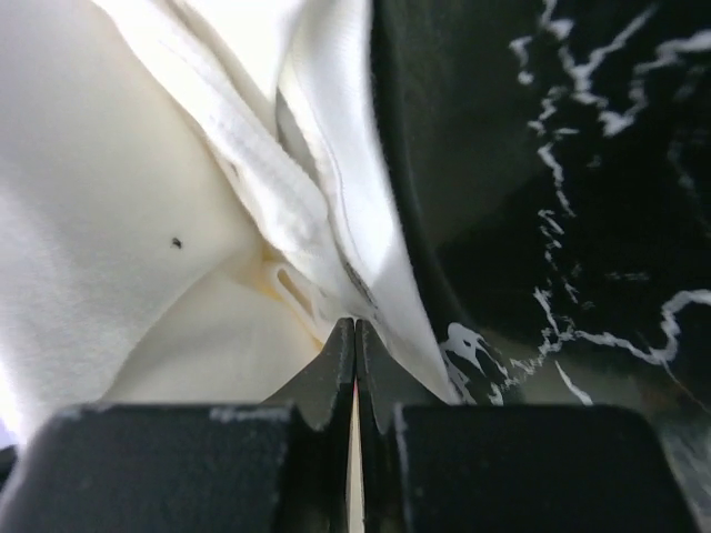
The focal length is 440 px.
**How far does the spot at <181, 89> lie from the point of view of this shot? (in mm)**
It's about 91 millimeters away.

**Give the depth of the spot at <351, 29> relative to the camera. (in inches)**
The camera is 2.7 inches from the spot at <351, 29>.

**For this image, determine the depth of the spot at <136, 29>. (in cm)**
8.6 centimeters from the camera.

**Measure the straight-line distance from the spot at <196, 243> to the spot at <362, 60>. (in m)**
0.071 meters

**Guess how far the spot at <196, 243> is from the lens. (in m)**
Close to 0.119 meters.

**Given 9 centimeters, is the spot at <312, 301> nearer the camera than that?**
Nope.

